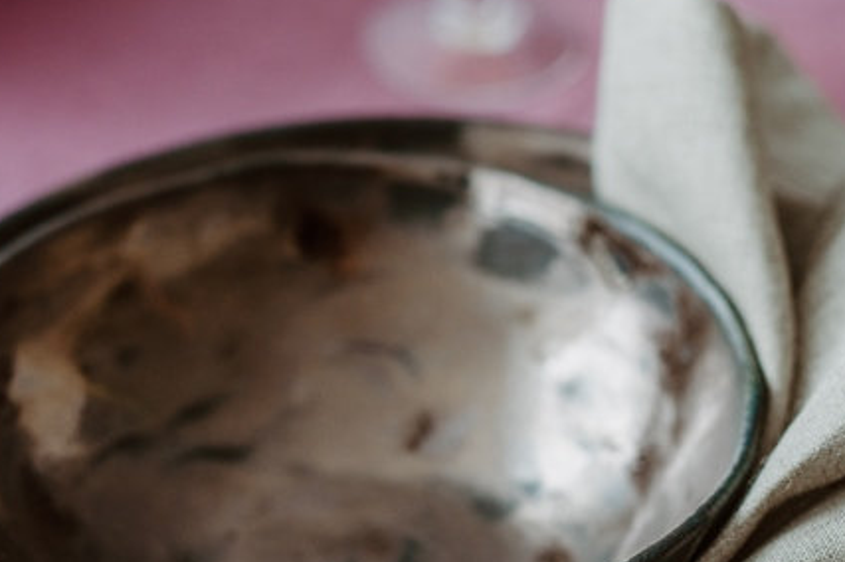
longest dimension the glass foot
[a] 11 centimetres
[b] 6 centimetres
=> b
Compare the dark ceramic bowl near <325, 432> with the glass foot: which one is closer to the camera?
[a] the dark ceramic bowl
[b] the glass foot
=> a
